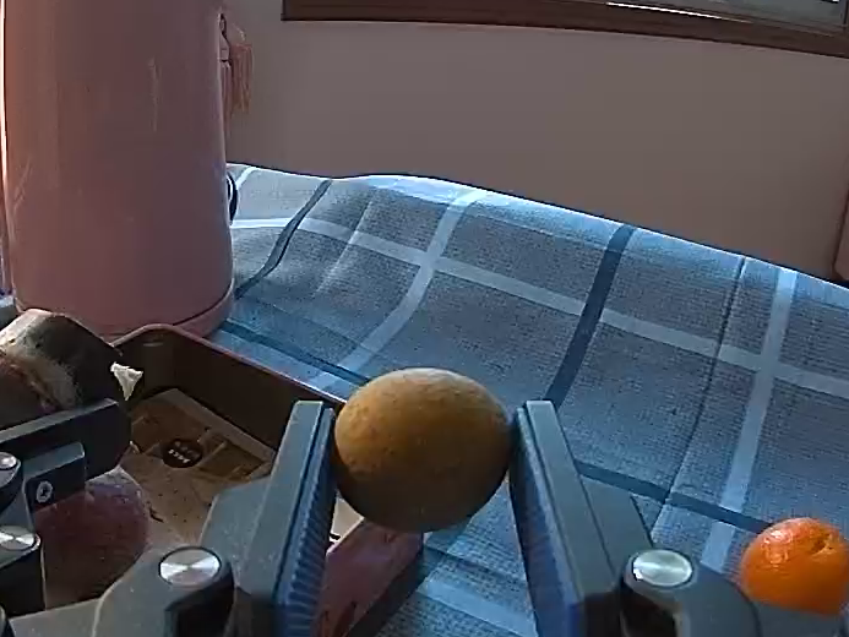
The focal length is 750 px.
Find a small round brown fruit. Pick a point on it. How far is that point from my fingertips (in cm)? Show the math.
Where the fingertips would meet: pixel (421, 437), depth ~ 12.9 cm
Small round brown fruit: pixel (424, 439), depth ~ 10.6 cm
Ahead = object depth - fingertip depth = 10.6 - 12.9 = -2.3 cm
Right of the fingertips ~ 0.0 cm
Down from the fingertips ~ -0.6 cm
Total distance = sqrt(ahead**2 + right**2 + down**2) = sqrt((-2.3)**2 + 0.0**2 + (-0.6)**2) = 2.4 cm
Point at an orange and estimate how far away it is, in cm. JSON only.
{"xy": [799, 561], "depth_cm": 23.2}
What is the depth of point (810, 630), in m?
0.067
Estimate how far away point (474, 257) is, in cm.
45.2
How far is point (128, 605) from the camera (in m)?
0.069
